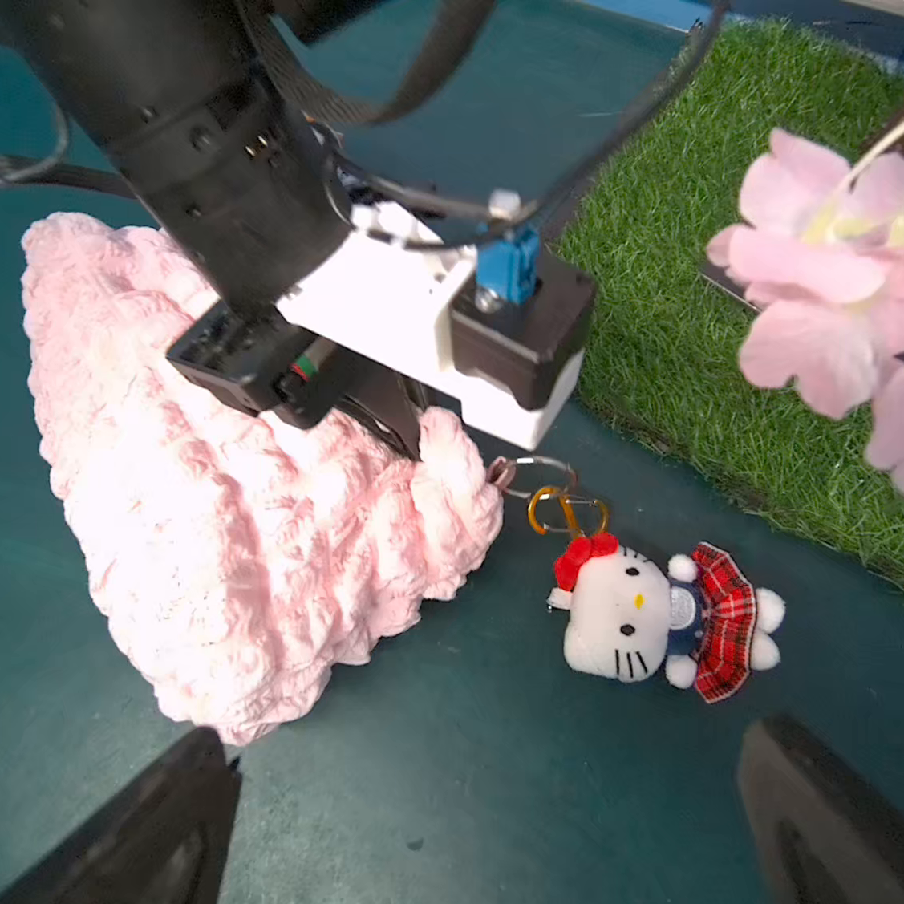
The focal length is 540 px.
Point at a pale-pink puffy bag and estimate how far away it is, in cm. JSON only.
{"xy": [267, 539], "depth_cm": 22.5}
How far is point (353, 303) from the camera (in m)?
0.169
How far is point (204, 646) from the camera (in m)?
0.215
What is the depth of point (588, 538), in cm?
29.1
